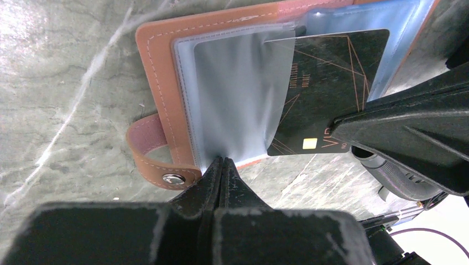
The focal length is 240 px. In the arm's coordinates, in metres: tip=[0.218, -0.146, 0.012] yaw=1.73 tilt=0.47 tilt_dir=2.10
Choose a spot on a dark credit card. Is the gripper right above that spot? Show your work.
Dark credit card: at (337, 58)
Spot straight below the gripper: (219, 154)
Offset right in the image: about 0.052 m
Offset up in the image: about 0.065 m
Image right, in the arm's axes = (cos(yaw), sin(yaw)) = (cos(1.73), sin(1.73)) = (-0.159, 0.987)
Image up, in the arm's axes = (-sin(yaw), cos(yaw)) = (-0.987, -0.159)
Move = offset right * image right + offset up * image up = 0.052 * (-0.159, 0.987) + 0.065 * (-0.987, -0.159) = (-0.072, 0.041) m
New position = tip + move = (0.218, -0.146) + (-0.072, 0.041) = (0.146, -0.105) m
Length of the move = sqrt((-0.072)^2 + 0.041^2) = 0.083 m
Lined up (within 0.02 m)? 0.083 >= 0.02, so no
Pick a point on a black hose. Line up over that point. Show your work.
Black hose: at (412, 190)
Spot straight below the gripper: (219, 154)
Offset right in the image: about 0.236 m
Offset up in the image: about -0.133 m
Image right, in the arm's axes = (cos(yaw), sin(yaw)) = (cos(1.73), sin(1.73)) = (-0.159, 0.987)
Image up, in the arm's axes = (-sin(yaw), cos(yaw)) = (-0.987, -0.159)
Move = offset right * image right + offset up * image up = 0.236 * (-0.159, 0.987) + (-0.133) * (-0.987, -0.159) = (0.094, 0.254) m
New position = tip + move = (0.218, -0.146) + (0.094, 0.254) = (0.312, 0.108) m
Length of the move = sqrt(0.094^2 + 0.254^2) = 0.271 m
Lined up before the move (within 0.02 m)? 0.271 >= 0.02, so no
